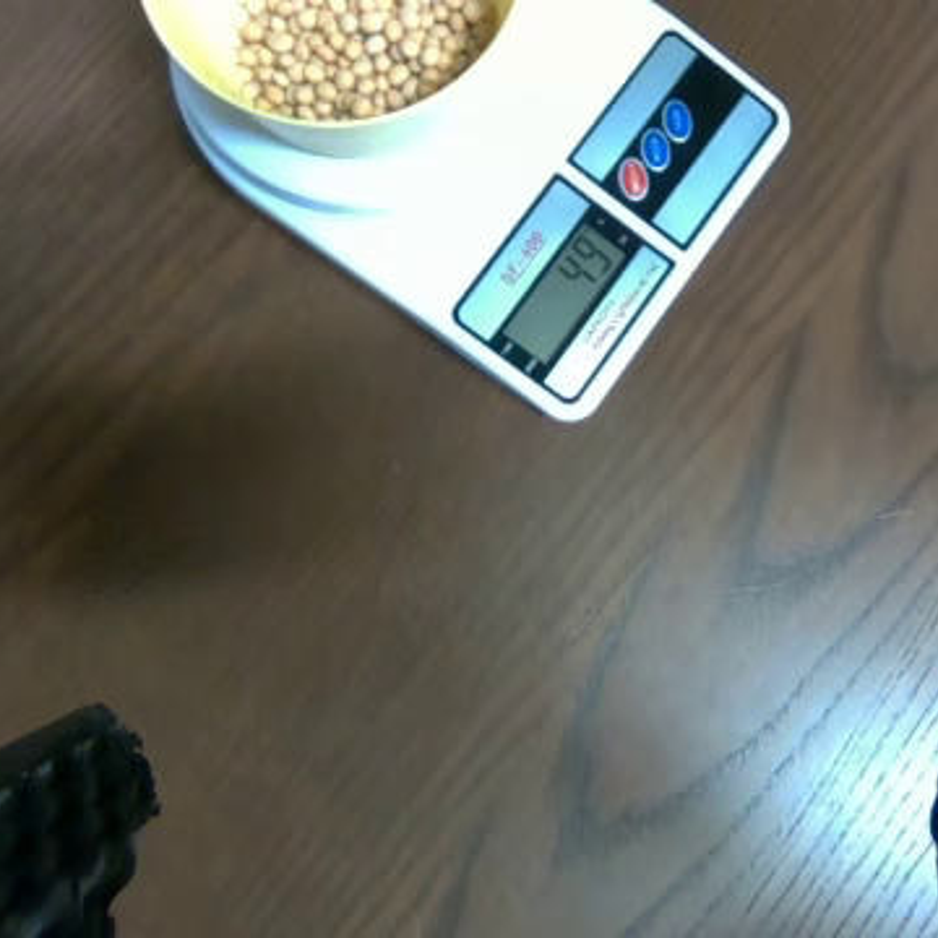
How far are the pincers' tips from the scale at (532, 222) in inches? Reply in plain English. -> Estimated at 9.8 inches.
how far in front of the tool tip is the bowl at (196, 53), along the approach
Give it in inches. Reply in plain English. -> Looks like 8.7 inches.
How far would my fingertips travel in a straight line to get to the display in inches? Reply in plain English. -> About 9.6 inches straight-line.
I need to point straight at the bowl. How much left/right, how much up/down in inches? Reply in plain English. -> That's 4.3 inches to the left and 2.9 inches up.
